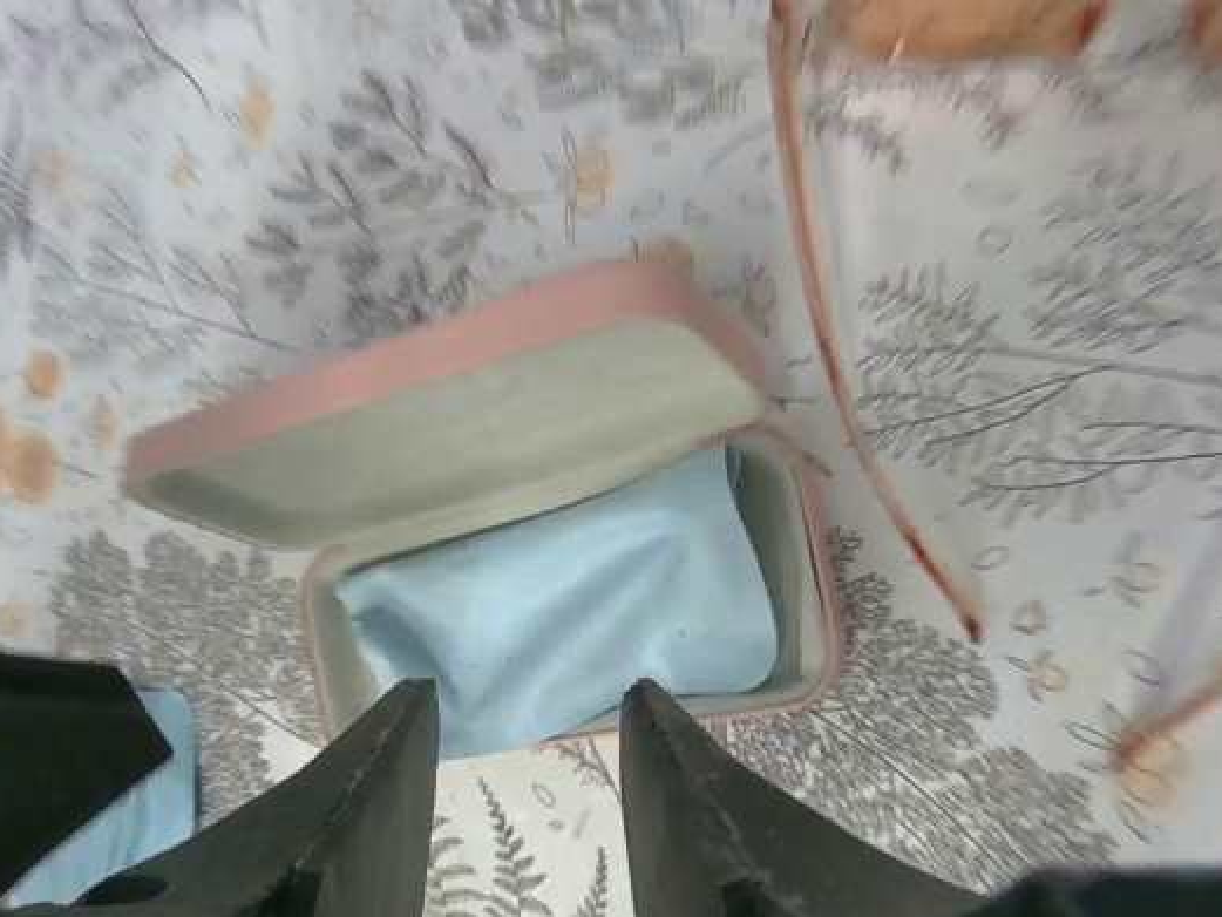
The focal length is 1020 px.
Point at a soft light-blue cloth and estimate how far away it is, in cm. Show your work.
Location: (599, 596)
Opposite edges: (533, 520), (599, 713)
Apparent span = sqrt((599 - 533)^2 + (713 - 520)^2) = 204 px
Real span ≈ 5.5 cm
Distance = focal length * real span / apparent span = 1020 * 5.5 / 204 = 27.5 cm
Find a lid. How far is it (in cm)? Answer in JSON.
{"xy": [524, 404], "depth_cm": 22.8}
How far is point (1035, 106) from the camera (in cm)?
22.6
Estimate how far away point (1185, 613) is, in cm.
21.3
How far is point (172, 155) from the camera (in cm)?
37.3
